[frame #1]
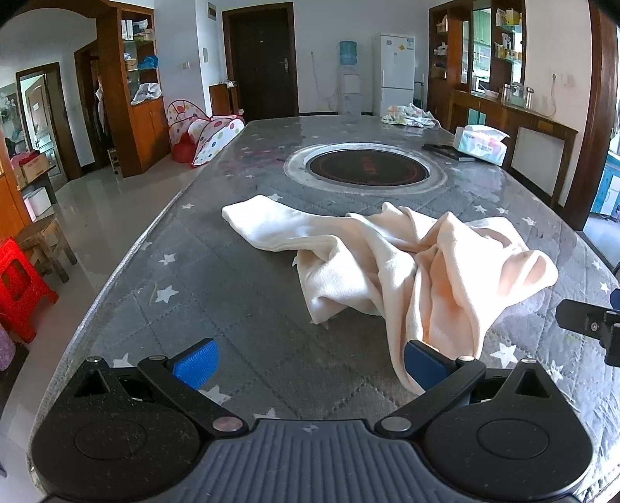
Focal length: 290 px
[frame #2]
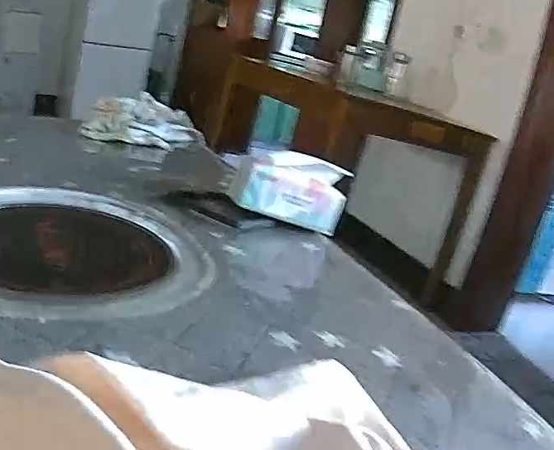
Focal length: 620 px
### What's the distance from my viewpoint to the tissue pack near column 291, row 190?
74.1 cm.

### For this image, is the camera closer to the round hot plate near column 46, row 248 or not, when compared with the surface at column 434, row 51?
Yes.

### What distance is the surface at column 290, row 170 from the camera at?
73.9 cm.

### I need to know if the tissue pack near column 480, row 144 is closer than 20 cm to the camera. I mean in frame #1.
No.

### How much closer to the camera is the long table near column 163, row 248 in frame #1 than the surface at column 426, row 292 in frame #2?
220.4 cm.

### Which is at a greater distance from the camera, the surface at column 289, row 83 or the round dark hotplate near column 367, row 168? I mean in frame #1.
The surface at column 289, row 83.

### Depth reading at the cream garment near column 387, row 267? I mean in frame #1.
19.7 cm.

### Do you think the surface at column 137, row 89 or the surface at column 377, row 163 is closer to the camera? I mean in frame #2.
The surface at column 377, row 163.

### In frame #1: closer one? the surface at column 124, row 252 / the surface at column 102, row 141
The surface at column 124, row 252.

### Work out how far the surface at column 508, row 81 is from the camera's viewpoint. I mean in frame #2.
226.3 cm.

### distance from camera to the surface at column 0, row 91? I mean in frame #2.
402.8 cm.

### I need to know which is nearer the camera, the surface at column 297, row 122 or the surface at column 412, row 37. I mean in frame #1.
The surface at column 297, row 122.

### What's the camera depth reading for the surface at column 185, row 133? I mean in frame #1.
292.4 cm.

